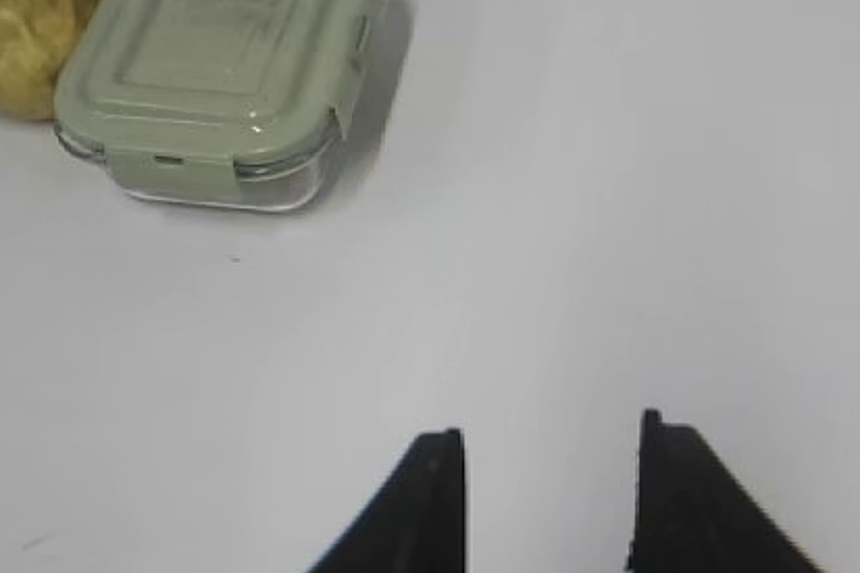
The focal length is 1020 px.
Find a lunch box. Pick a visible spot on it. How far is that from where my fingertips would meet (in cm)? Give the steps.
Where the fingertips would meet: pixel (551, 495), depth ≈ 12.1 cm
Lunch box: pixel (223, 44), depth ≈ 38.3 cm
Ahead = object depth - fingertip depth = 38.3 - 12.1 = 26.2 cm
Right of the fingertips ≈ -12.5 cm
Down from the fingertips ≈ -11.4 cm
Total distance = √(ahead² + right² + down²) = √(26.2² + (-12.5)² + (-11.4)²) = 31.2 cm
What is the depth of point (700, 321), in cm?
38.8
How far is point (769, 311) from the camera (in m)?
0.39
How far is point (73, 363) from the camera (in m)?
0.37
